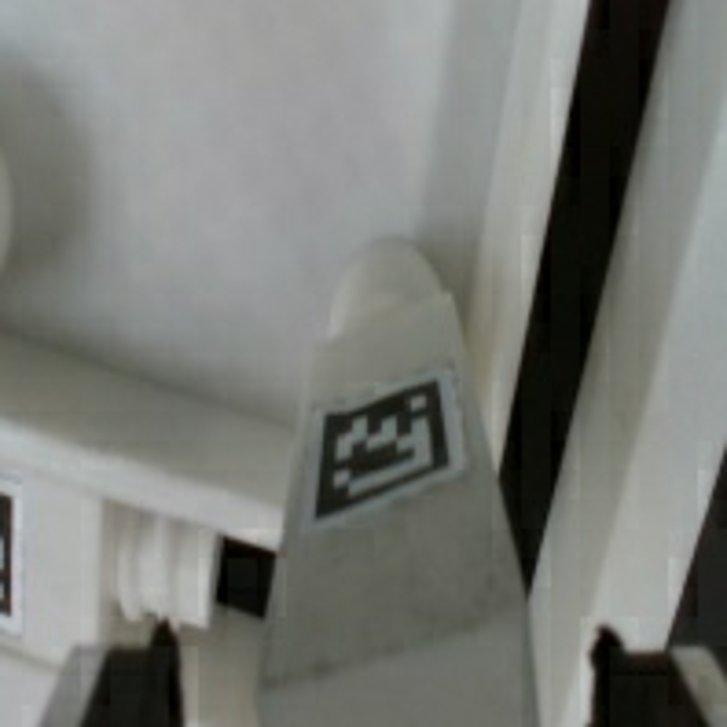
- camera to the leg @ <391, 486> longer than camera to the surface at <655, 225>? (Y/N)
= N.
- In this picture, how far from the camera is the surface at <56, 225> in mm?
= 145
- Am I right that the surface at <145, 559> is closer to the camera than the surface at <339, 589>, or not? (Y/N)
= N.
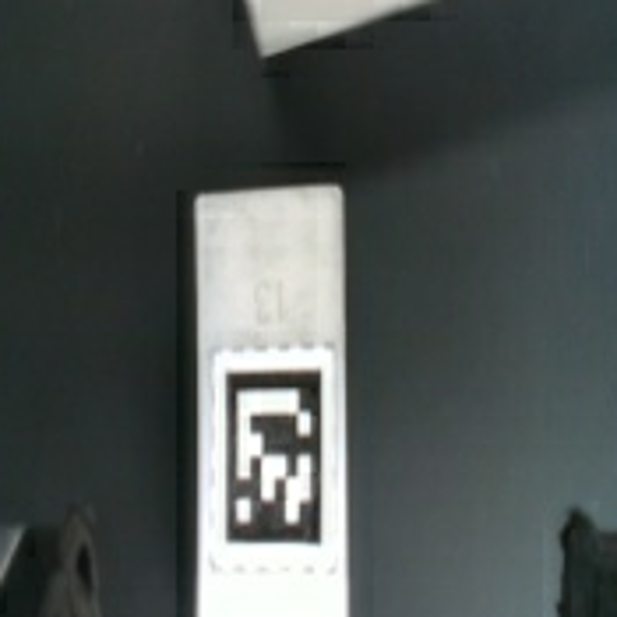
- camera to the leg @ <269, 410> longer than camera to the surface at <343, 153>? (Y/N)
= N.
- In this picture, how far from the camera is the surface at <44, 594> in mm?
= 72
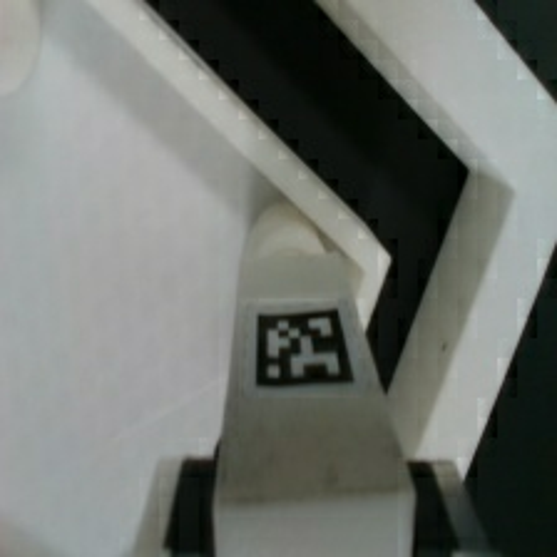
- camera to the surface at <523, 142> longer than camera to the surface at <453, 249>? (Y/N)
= N.
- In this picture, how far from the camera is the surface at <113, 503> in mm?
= 167
